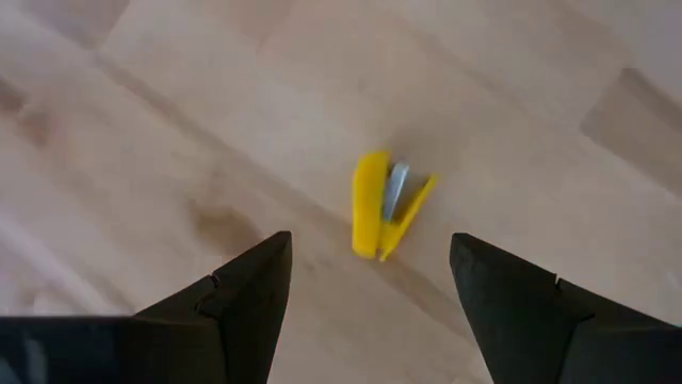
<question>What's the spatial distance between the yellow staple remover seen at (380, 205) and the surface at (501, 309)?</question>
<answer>About 6.0 cm.</answer>
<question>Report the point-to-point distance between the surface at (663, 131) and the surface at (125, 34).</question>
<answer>About 23.5 cm.</answer>
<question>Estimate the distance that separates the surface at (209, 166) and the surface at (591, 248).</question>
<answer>About 16.4 cm.</answer>
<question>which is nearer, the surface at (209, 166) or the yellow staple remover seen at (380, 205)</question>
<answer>The yellow staple remover seen at (380, 205).</answer>
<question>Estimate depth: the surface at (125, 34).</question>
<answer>About 15.9 cm.</answer>
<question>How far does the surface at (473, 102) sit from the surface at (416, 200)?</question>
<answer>About 4.9 cm.</answer>
